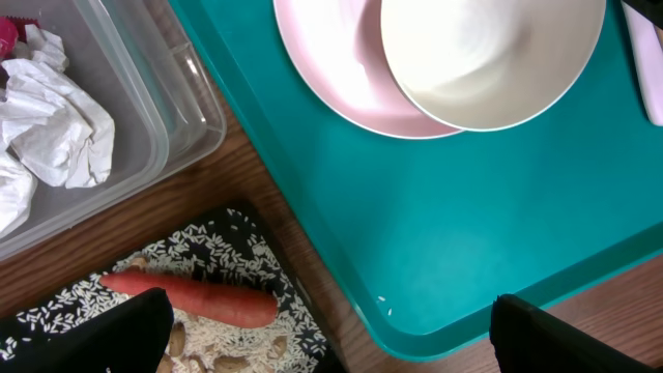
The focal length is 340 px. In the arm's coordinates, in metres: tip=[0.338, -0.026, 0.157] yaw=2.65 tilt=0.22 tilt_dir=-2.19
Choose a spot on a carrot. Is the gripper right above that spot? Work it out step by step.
Carrot: at (242, 307)
Where the gripper would land: (325, 181)
Gap right in the picture ≈ -0.060 m
Gap up in the picture ≈ -0.089 m
Picture right, in the arm's axes = (cos(yaw), sin(yaw)) = (cos(2.65), sin(2.65)) = (-0.882, 0.472)
Picture up, in the arm's axes = (-sin(yaw), cos(yaw)) = (-0.472, -0.882)
Move = gap right · picture right + gap up · picture up = -0.060 · (-0.882, 0.472) + (-0.089) · (-0.472, -0.882) = (0.095, 0.050) m
Target = tip + move = (0.338, -0.026) + (0.095, 0.050) = (0.433, 0.024) m
Distance to move = √(0.095² + 0.050²) = 0.107 m
Lined up (within 0.02 m)? 0.107 ≥ 0.02, so no
